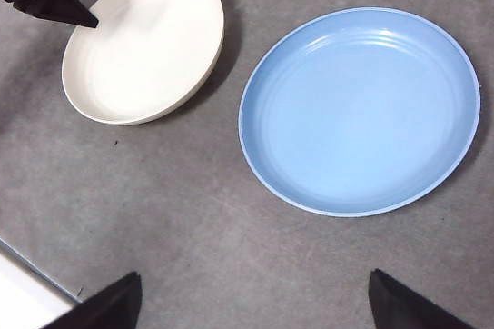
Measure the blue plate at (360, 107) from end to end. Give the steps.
Physical size ~ 19.7 cm
Edges: (240, 112), (479, 112)
Size in the image = 479 - 240 = 239 px
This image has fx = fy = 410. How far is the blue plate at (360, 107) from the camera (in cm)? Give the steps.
Distance = focal length * physical size / size in the image = 410 * 19.7 / 239 = 33.8 cm
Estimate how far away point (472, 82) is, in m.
0.325
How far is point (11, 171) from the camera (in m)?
0.478
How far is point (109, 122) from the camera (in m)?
0.423
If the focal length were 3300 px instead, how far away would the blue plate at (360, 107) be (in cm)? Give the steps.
Distance = focal length * physical size / size in the image = 3300 * 19.7 / 239 = 272.0 cm
